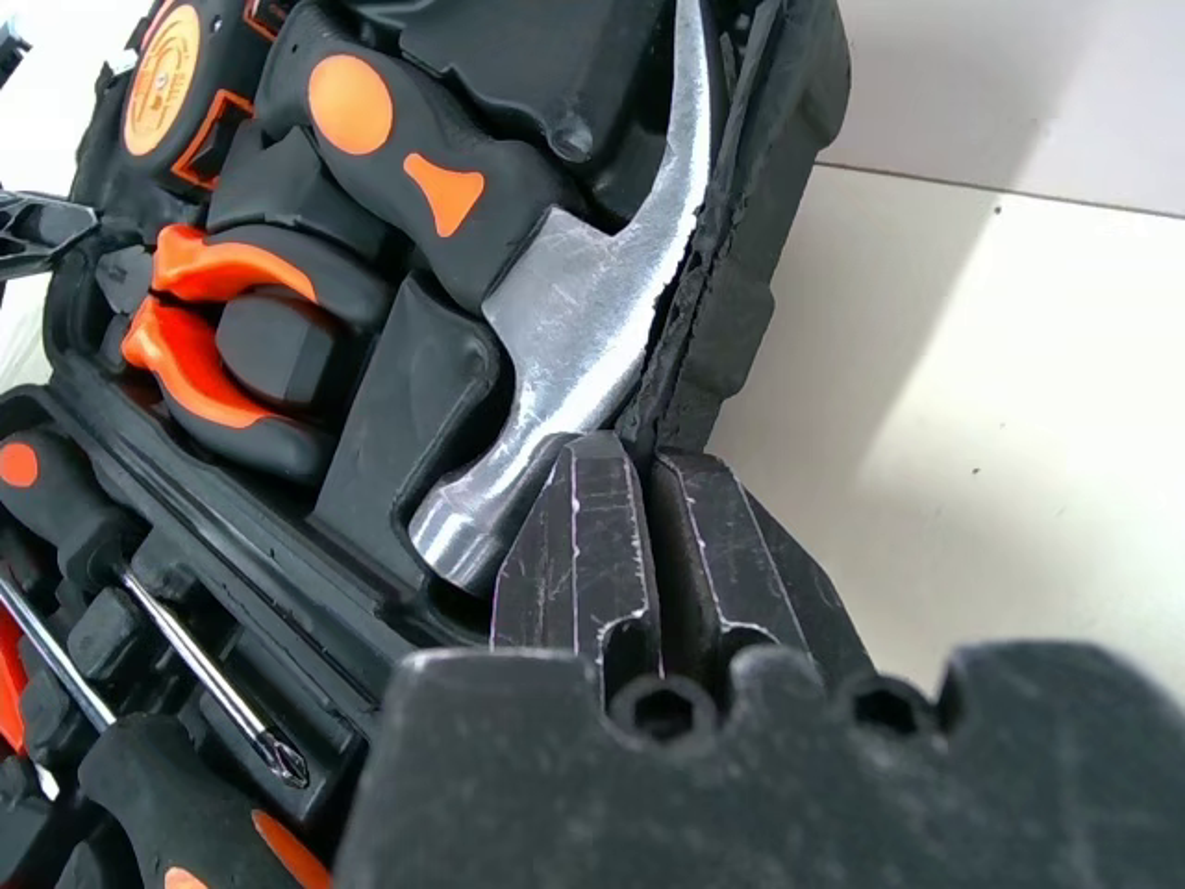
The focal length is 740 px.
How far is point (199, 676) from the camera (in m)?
0.149
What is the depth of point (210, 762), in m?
0.146
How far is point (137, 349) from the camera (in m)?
0.187
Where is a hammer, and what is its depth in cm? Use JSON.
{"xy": [558, 354], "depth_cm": 11.7}
